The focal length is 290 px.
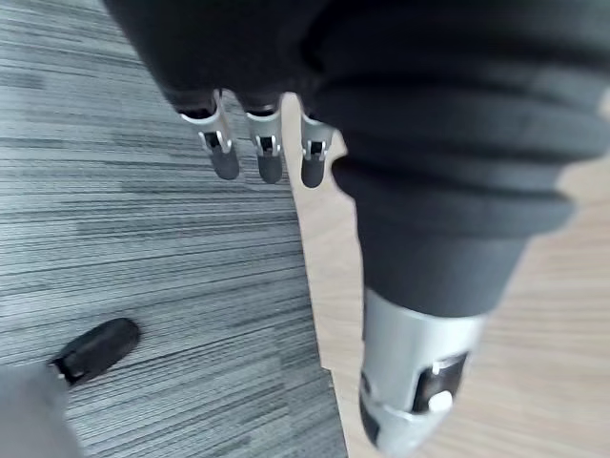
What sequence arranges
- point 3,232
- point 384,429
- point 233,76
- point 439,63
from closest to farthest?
1. point 439,63
2. point 233,76
3. point 384,429
4. point 3,232

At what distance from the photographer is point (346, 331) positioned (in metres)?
0.620

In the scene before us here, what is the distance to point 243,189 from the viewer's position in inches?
25.63

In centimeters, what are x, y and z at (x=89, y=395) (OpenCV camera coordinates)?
(-35.5, 25.2, 45.4)

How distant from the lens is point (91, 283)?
486 millimetres

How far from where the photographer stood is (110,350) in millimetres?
455

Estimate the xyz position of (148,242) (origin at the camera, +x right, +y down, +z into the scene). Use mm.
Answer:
(-308, 11, 539)

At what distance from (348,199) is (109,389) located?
536 millimetres

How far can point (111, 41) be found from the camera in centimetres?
58.5

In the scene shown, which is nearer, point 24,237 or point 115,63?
point 24,237

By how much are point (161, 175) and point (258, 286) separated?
299mm

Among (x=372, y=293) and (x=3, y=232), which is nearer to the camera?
(x=372, y=293)

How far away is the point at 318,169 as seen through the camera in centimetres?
17.4

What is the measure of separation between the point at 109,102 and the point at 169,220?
25.7 cm

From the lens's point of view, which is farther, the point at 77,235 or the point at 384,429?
the point at 77,235

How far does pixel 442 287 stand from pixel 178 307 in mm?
570

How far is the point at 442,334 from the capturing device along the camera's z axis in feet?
0.194

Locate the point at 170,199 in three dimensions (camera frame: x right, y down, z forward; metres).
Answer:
(-0.284, -0.074, 0.574)

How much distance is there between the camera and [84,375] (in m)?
0.428

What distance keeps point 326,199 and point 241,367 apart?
15.25 inches

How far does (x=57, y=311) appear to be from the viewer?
0.458 m

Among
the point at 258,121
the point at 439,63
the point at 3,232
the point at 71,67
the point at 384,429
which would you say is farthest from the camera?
the point at 71,67
